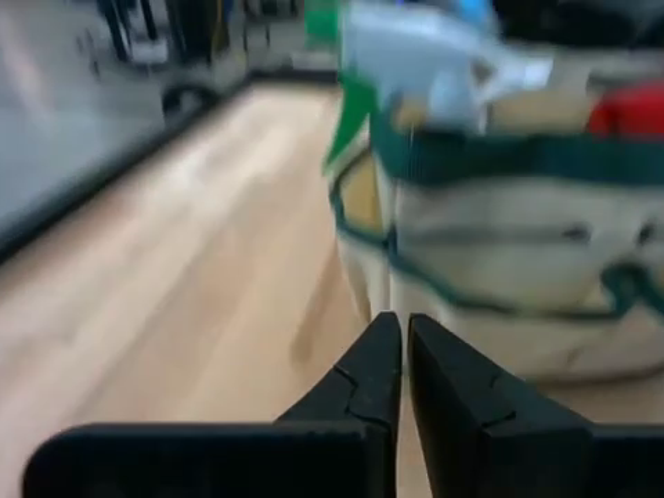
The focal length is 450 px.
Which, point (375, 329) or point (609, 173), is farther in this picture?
point (609, 173)

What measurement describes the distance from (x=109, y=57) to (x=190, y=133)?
4447mm

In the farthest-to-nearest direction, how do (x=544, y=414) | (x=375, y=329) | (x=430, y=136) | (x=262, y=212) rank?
(x=262, y=212) > (x=430, y=136) > (x=375, y=329) > (x=544, y=414)

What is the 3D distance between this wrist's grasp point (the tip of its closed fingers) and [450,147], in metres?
0.065

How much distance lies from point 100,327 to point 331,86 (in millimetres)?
523

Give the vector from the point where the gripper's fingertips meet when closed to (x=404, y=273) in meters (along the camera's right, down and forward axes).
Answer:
(0.011, -0.011, 0.066)

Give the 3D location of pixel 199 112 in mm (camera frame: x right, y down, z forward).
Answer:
(-167, -174, 586)

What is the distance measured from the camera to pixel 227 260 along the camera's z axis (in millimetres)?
332

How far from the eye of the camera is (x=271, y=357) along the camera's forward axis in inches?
10.01

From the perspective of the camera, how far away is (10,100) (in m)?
3.381

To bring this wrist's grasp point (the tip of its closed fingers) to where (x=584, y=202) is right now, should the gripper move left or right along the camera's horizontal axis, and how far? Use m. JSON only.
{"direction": "right", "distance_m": 0.071}

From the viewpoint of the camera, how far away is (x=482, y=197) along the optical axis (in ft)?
0.500

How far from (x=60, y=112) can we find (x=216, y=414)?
359.3 cm

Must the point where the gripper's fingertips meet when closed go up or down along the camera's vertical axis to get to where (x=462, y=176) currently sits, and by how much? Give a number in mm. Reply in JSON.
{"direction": "up", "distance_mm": 44}

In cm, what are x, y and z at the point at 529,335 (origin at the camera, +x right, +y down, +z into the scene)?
(8.6, 3.8, 19.0)

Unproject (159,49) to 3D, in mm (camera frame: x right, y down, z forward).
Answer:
(-1507, -1760, 4049)

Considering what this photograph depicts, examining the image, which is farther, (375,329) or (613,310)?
(613,310)

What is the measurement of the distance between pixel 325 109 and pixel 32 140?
2.823 metres

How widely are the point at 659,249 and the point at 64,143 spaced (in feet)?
10.252

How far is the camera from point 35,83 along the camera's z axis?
12.067 feet

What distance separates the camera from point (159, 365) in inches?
9.99

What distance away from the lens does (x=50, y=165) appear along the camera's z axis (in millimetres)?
2492

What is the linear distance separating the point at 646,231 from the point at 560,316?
4.7 cm

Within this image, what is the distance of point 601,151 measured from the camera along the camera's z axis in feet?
0.461

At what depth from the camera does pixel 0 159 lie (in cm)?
255.7

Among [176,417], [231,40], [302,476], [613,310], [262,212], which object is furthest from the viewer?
[231,40]

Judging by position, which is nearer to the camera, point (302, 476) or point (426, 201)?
point (302, 476)
